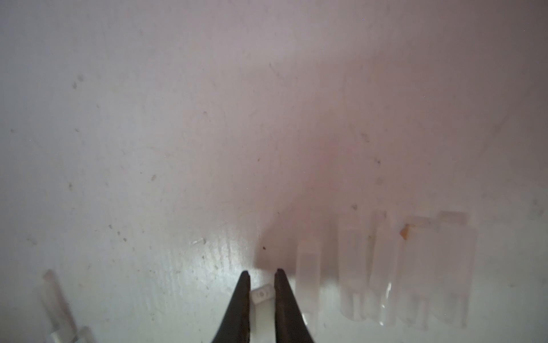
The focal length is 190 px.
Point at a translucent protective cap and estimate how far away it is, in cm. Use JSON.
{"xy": [352, 235], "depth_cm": 9.5}
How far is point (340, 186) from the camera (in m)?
0.092
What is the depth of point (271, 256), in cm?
10.4
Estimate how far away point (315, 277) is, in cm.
10.2
